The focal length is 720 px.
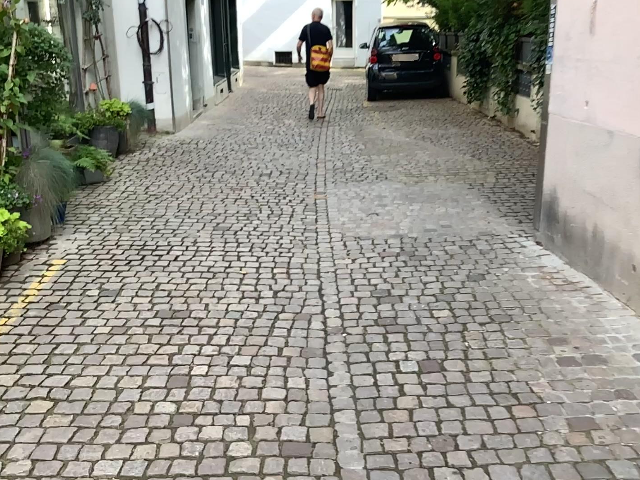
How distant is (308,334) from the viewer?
11.7ft

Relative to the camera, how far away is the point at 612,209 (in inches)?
151

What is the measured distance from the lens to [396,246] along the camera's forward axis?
16.2 ft

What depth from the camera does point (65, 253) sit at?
15.6 ft

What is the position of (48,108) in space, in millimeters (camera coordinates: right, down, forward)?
(-1776, -863, 4692)

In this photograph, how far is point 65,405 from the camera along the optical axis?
288 centimetres

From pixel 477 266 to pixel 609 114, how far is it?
1211mm

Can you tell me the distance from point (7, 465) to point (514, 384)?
195cm

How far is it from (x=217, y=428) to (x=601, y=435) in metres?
1.41

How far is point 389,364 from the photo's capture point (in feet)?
10.6

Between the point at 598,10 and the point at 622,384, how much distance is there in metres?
2.09

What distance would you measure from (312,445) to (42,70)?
318cm

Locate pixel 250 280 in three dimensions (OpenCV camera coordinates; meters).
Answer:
(-0.41, 0.24, 4.27)

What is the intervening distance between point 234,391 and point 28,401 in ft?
2.67

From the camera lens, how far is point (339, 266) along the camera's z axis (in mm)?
4537

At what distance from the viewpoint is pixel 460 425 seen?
2.74 m

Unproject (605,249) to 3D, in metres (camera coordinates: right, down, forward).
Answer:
(1.58, 0.05, 3.95)

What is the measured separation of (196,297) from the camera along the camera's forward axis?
4.00m
